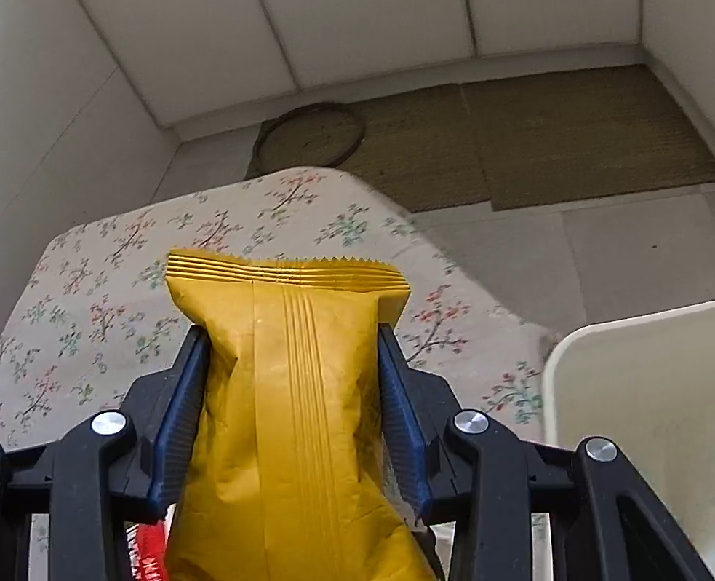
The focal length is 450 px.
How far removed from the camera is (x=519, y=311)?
2.032 feet

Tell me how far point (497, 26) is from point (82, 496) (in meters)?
0.98

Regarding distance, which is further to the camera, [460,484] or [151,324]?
[151,324]

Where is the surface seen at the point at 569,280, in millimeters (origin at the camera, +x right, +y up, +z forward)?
(320, 6, 622)

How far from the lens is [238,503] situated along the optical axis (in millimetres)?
82

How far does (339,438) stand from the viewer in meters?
0.09

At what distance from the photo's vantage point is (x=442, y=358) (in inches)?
12.92

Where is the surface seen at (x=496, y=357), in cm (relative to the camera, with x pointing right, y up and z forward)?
(10.2, -5.0, 31.7)

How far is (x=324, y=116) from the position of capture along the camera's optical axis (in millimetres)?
995

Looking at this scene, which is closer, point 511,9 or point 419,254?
point 419,254

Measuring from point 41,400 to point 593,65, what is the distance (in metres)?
1.19

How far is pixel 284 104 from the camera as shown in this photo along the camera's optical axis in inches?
39.63

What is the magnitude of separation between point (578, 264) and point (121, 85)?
1.05m

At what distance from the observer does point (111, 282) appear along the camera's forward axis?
45.1 cm

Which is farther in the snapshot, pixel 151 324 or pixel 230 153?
pixel 230 153

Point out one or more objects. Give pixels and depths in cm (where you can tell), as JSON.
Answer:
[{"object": "yellow snack packet", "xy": [292, 439], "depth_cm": 9.0}, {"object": "white bin", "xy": [685, 439]}]

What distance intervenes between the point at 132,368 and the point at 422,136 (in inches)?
28.26

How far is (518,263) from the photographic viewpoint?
0.66 m
